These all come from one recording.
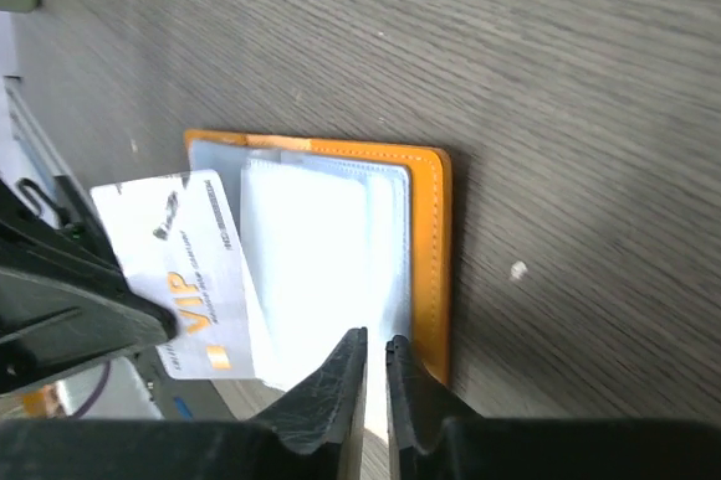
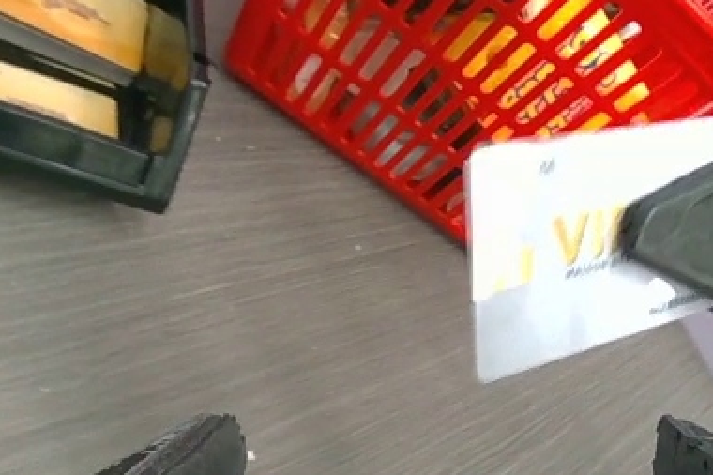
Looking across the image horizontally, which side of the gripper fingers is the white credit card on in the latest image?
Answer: right
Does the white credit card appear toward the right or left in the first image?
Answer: left
